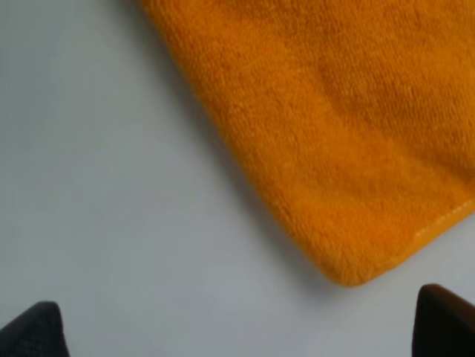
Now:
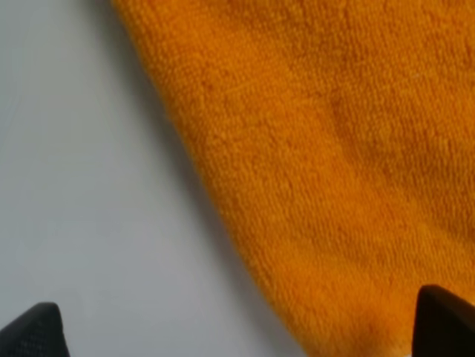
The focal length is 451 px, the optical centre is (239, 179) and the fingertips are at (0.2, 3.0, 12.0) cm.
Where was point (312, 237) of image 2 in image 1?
[317, 177]
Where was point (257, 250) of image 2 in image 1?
[277, 192]
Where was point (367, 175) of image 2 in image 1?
[352, 124]
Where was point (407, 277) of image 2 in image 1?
[395, 200]
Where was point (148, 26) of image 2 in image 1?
[176, 25]
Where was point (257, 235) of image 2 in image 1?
[275, 180]
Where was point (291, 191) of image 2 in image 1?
[297, 142]
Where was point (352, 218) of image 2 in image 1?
[345, 158]
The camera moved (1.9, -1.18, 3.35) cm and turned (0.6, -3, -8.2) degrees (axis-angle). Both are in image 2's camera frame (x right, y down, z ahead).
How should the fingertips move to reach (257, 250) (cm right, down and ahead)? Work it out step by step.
Same point in image 1: (277, 192)
Lens distortion: small
Without the rotation = (277, 192) rotated by (-0.6, 3, 8.2) degrees = (298, 204)
Disparity in y = 204 - 250 = -46 px
Pixels from centre = 204 - 179 = 25 px
Depth = (focal length × move down - pixels from centre × move ahead) / disparity = (451 × (-1.18) - 25 × 3.35) / (-46) = (-532.18 - 83.75) / (-46) = -615.93 / (-46) = 13.4 cm
Right of the camera = (x - centre x) × depth / focal length = (257 - 239) × 13.4 / 451 = 0.5 cm
Down from the camera = (y - centre y) × depth / focal length = (250 - 179) × 13.4 / 451 = 2.1 cm
From the fingertips = (right, down, depth) - fingertips = (0.5, 2.1, 13.4) - (0.2, 3.0, 12.0) = (0.3, -0.9, 1.4) cm
Between the fingers? no
